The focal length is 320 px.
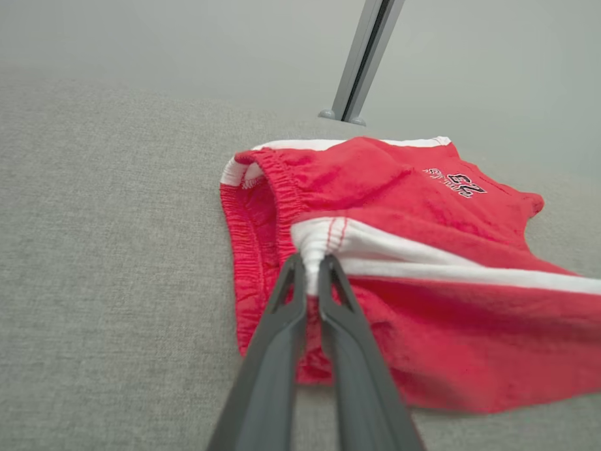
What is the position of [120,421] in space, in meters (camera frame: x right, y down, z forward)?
(-0.075, 0.082, 0.132)

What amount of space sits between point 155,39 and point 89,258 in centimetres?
57.5

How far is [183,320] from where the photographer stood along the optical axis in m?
0.17

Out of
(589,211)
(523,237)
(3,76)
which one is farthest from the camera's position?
(589,211)

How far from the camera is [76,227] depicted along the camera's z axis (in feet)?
0.63

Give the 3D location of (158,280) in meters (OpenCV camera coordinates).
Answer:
(-0.077, 0.030, 0.178)

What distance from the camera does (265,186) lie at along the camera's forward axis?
22.3 cm

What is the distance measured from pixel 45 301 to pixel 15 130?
0.17 m

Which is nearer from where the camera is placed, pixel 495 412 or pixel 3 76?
pixel 495 412

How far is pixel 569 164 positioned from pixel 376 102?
0.61 m

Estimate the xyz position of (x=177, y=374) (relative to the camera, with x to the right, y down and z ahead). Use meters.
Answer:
(-0.057, 0.069, 0.148)

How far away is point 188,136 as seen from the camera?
0.29m

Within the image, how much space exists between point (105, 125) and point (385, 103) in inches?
23.39

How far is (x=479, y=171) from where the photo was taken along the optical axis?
354 mm

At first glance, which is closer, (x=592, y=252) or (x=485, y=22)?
(x=592, y=252)

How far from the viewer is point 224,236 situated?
8.22 inches

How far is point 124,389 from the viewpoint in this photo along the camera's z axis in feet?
0.46

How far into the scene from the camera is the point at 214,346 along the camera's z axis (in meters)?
0.16

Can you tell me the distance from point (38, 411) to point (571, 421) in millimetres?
282

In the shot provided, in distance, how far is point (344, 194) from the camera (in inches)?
8.47

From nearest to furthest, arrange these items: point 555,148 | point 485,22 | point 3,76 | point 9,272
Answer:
point 9,272
point 3,76
point 485,22
point 555,148

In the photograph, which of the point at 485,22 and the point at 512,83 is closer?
the point at 485,22

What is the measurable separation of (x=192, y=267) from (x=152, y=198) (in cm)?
6.5
